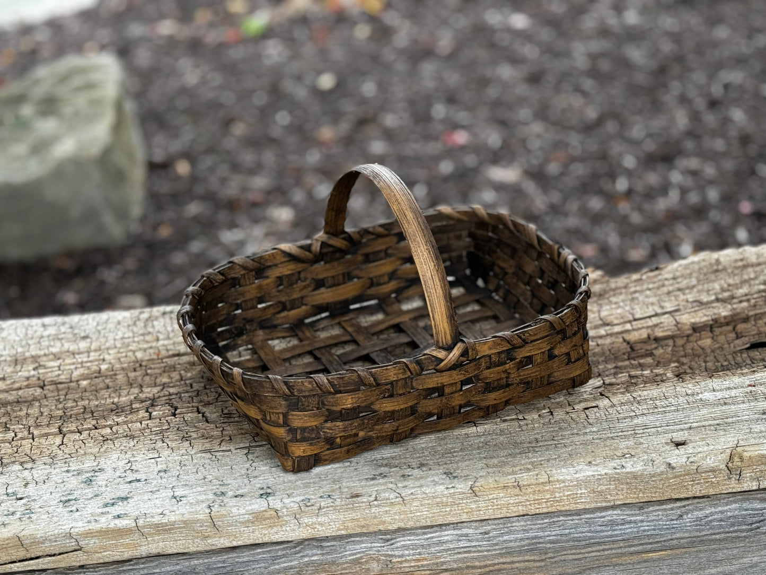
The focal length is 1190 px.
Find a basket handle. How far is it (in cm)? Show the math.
Location: (412, 236)
Opposite edges: (354, 168), (458, 340)
Apparent span = √((458 - 354)² + (340 - 168)²) = 201 px
Actual span ≈ 12.3 cm
Distance from the camera = focal length × actual span / apparent span = 1190 × 12.3 / 201 = 72.8 cm
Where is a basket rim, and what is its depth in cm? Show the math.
Location: (424, 356)
Opposite edges: (182, 331), (587, 282)
Apparent span = √((587 - 182)² + (331 - 282)²) = 408 px
Actual span ≈ 26.0 cm
Distance from the camera = focal length × actual span / apparent span = 1190 × 26.0 / 408 = 75.8 cm
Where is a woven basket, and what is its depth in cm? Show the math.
Location: (377, 330)
Opposite edges: (196, 354), (588, 296)
Apparent span = √((588 - 196)² + (354 - 296)²) = 396 px
Actual span ≈ 28.0 cm
Distance from the camera = focal length × actual span / apparent span = 1190 × 28.0 / 396 = 84.1 cm
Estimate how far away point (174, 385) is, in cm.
84.6
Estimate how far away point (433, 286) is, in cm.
72.0
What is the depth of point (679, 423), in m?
0.78
